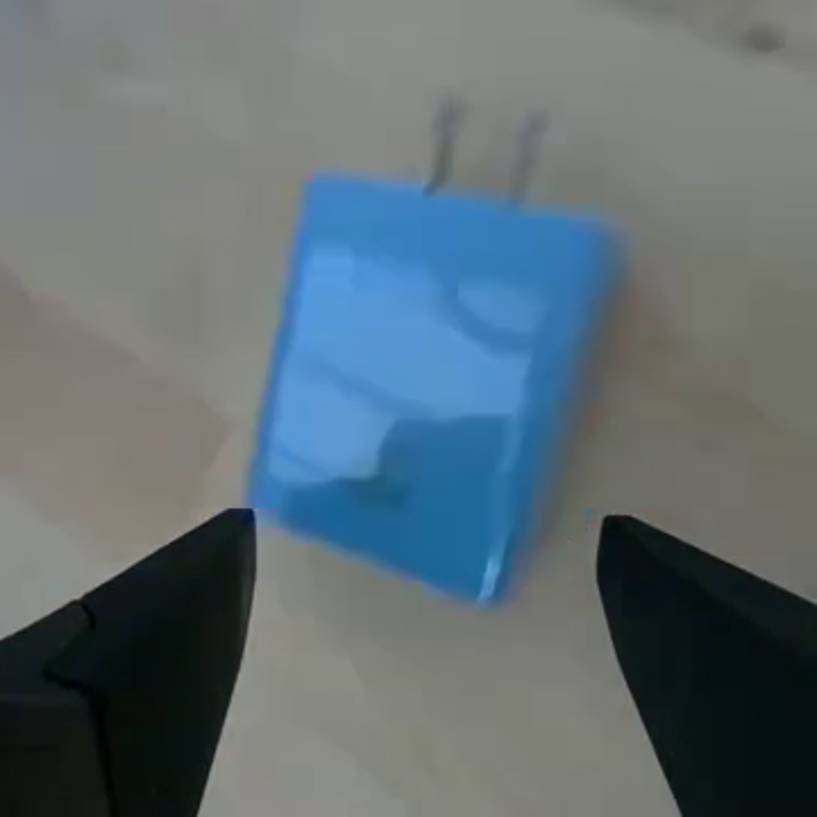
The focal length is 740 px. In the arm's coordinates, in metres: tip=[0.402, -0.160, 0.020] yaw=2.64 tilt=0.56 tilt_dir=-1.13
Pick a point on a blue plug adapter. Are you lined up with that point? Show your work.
Blue plug adapter: at (430, 377)
Going straight down, the gripper lands at: (424, 543)
Gap right in the picture ≈ 0.004 m
Gap up in the picture ≈ 0.025 m
Picture right, in the arm's axes = (cos(yaw), sin(yaw)) = (cos(2.64), sin(2.64)) = (-0.877, 0.481)
Picture up, in the arm's axes = (-sin(yaw), cos(yaw)) = (-0.481, -0.877)
Move = gap right × picture right + gap up × picture up = 0.004 × (-0.877, 0.481) + 0.025 × (-0.481, -0.877) = (-0.016, -0.020) m
New position = tip + move = (0.402, -0.160) + (-0.016, -0.020) = (0.386, -0.180) m
Length of the move = √((-0.016)² + (-0.020)²) = 0.026 m
Lined up (within 0.02 m)? 0.026 ≥ 0.02, so no
